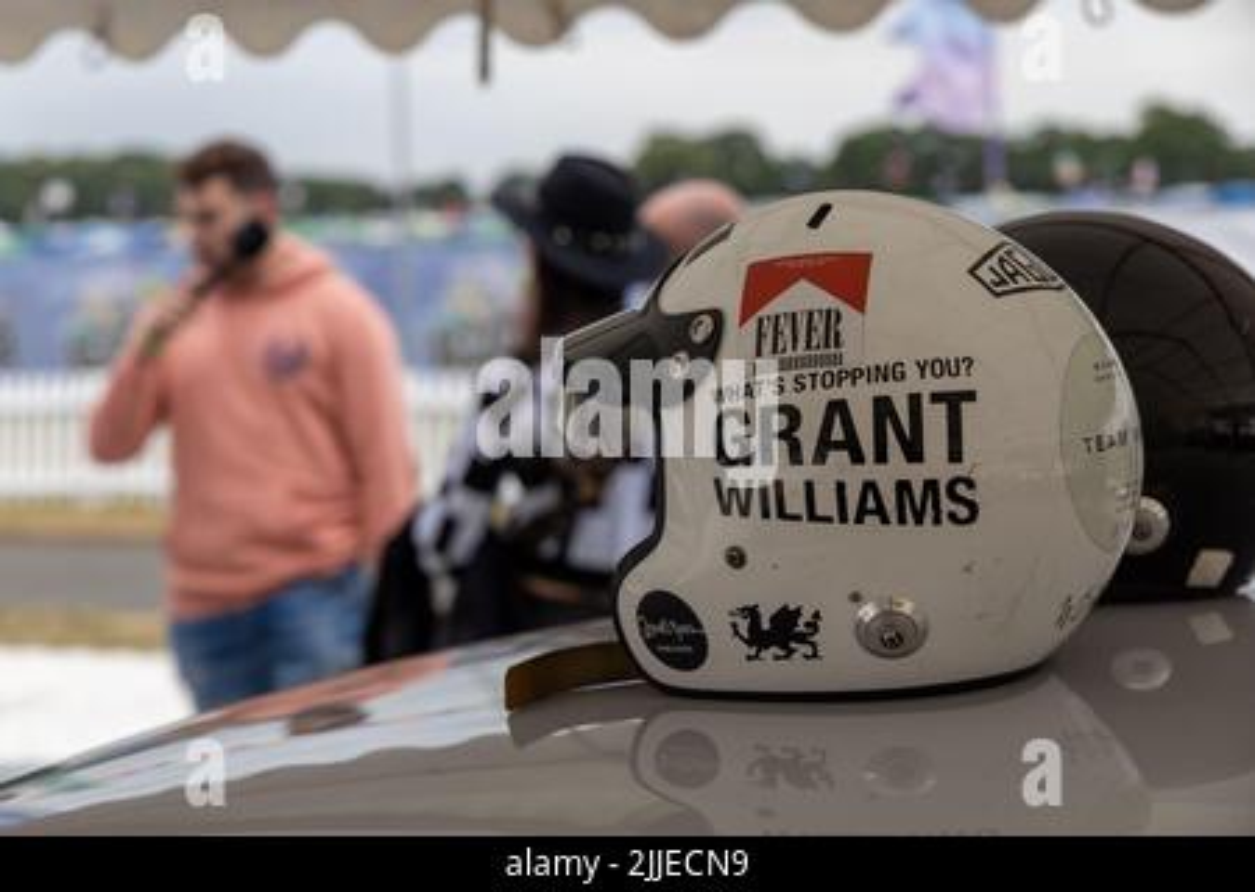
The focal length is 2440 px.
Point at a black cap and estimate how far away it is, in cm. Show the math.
Location: (587, 221)
Opposite edges: (517, 182), (659, 268)
Apparent size = sqrt((659 - 517)^2 + (268 - 182)^2) = 166 px
Real size: about 29.1 cm
Distance from the camera = focal length * real size / apparent size = 2440 * 29.1 / 166 = 427.7 cm
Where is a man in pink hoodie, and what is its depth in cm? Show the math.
Location: (263, 439)
Opposite edges: (235, 143), (280, 684)
Apparent size = sqrt((280 - 235)^2 + (684 - 143)^2) = 543 px
Real size: about 107.3 cm
Distance from the camera = focal length * real size / apparent size = 2440 * 107.3 / 543 = 482.2 cm
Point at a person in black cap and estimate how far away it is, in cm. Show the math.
Location: (548, 491)
Opposite edges: (481, 636), (609, 163)
Apparent size = sqrt((609 - 481)^2 + (636 - 163)^2) = 490 px
Real size: about 81.8 cm
Distance from the camera = focal length * real size / apparent size = 2440 * 81.8 / 490 = 407.3 cm
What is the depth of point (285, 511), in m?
4.766
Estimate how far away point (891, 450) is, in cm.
253.6
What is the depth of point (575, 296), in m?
4.209
